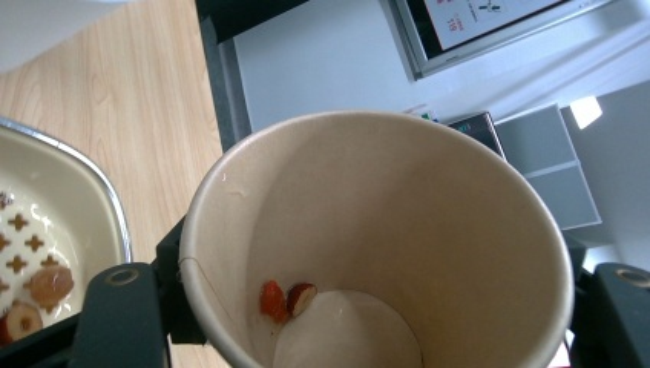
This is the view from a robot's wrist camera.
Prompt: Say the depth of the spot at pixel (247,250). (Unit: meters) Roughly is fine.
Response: 0.1 m.

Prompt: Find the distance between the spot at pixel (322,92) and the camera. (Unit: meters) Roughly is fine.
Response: The spot at pixel (322,92) sits about 1.6 m away.

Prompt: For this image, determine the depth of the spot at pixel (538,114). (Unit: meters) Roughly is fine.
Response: Approximately 1.9 m.

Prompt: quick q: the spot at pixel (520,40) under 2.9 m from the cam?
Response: yep

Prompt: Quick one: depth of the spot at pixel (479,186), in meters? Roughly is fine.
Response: The camera is 0.1 m from the spot at pixel (479,186).

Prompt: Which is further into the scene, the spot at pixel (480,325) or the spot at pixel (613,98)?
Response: The spot at pixel (613,98) is further away.

